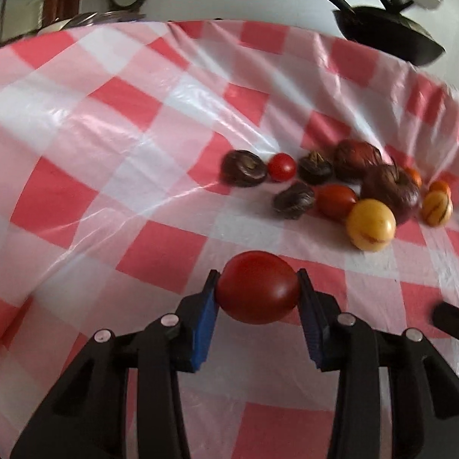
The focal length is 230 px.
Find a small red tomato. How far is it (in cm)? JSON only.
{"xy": [281, 166], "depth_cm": 23.5}
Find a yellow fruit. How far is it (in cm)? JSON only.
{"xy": [370, 224], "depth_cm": 17.2}
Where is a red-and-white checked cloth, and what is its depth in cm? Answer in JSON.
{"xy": [71, 159], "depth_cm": 11.2}
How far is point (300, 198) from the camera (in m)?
0.190
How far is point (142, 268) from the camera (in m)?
0.150
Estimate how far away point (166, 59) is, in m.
0.187
